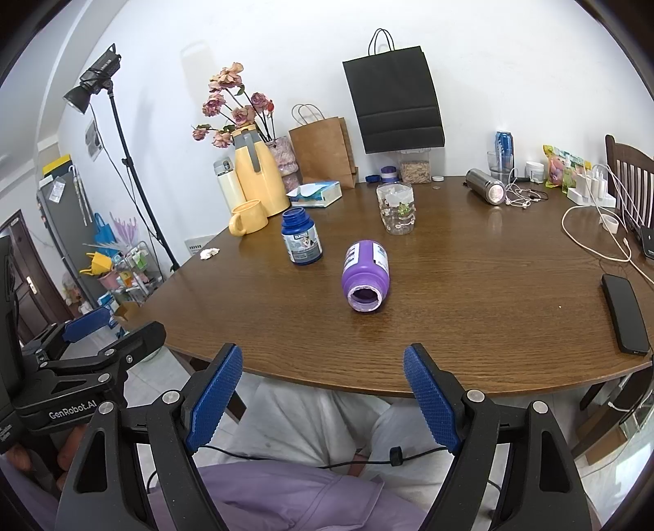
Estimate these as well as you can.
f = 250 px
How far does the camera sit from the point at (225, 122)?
Roughly 88.2 centimeters.
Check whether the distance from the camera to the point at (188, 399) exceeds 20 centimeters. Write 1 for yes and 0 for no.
0
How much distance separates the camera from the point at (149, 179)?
Looks like 121.9 centimeters.
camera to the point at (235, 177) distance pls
About 69.3 centimeters.
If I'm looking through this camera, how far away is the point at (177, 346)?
Around 35.9 centimeters.
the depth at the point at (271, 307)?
Around 38.6 centimeters.
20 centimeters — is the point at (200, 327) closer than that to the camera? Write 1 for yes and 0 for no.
0
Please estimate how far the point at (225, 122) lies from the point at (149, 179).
I'd say 75.3 centimeters.
